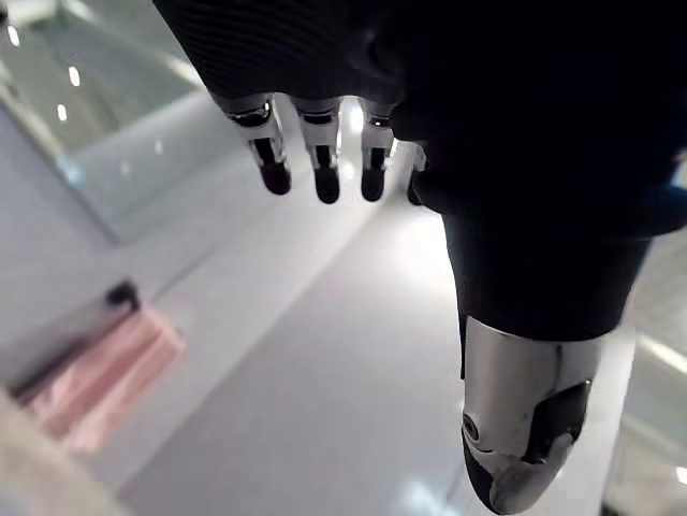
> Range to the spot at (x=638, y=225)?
Depth: 6.3 cm.
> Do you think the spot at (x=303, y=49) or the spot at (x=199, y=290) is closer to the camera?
Pretty sure it's the spot at (x=303, y=49).
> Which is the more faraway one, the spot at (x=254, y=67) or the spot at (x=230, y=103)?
The farther one is the spot at (x=230, y=103).
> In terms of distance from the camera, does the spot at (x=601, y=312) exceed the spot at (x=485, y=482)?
No
